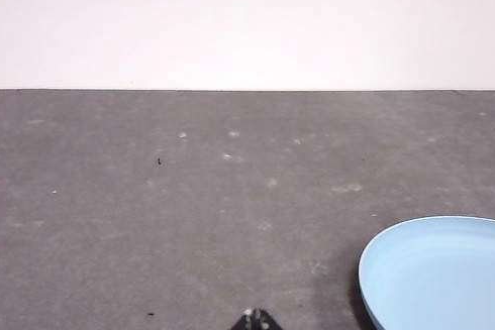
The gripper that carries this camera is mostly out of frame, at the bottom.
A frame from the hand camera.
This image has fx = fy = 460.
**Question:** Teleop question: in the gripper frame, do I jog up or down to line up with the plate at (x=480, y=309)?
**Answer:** down

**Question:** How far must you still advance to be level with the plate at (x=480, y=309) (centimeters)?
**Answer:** 16.3

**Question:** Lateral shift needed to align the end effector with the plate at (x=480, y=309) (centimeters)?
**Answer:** 15.3 to the right

